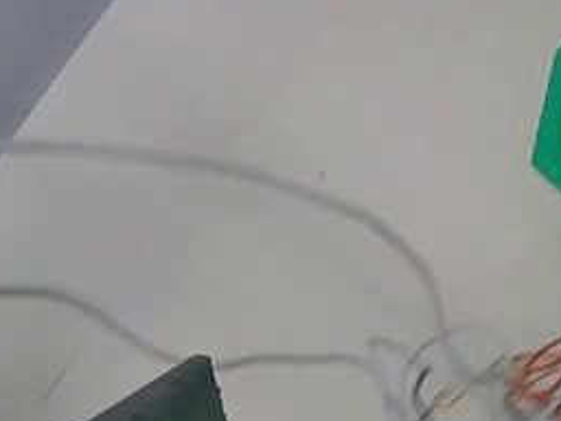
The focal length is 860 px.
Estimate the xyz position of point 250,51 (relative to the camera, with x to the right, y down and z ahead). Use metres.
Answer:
(-0.018, -0.108, 0.607)

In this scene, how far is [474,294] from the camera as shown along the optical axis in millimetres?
432

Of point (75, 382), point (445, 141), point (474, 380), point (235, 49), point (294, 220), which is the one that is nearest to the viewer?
point (474, 380)

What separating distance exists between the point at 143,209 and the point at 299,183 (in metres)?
0.126

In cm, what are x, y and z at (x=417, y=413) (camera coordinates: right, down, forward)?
(6.9, 10.3, 42.3)

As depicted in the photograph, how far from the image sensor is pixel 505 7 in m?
0.495

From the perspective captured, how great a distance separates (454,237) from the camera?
0.452 meters

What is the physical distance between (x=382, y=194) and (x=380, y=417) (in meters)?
0.130

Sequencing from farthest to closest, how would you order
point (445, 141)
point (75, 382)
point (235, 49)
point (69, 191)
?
1. point (69, 191)
2. point (235, 49)
3. point (75, 382)
4. point (445, 141)

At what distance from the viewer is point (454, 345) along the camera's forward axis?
42.6 centimetres

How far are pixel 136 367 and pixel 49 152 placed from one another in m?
0.218

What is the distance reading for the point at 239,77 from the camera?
603 mm

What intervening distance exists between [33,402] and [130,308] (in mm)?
92

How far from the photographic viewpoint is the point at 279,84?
57.8cm

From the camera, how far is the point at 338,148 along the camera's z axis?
526 mm

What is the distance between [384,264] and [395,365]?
5.9 centimetres

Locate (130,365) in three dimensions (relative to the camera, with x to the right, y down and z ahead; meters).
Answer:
(-0.092, 0.097, 0.553)

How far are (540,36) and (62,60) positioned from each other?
47.1cm

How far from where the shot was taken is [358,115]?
527 mm

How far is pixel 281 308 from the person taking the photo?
0.502 meters

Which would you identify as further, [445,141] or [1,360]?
[1,360]

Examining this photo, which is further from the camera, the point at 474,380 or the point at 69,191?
the point at 69,191

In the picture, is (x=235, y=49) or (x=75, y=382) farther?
(x=235, y=49)
